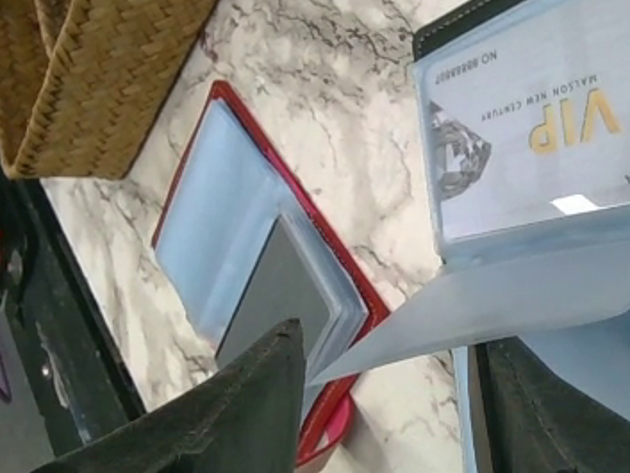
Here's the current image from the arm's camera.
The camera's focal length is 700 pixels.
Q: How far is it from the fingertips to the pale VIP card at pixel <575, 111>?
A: 0.075 metres.
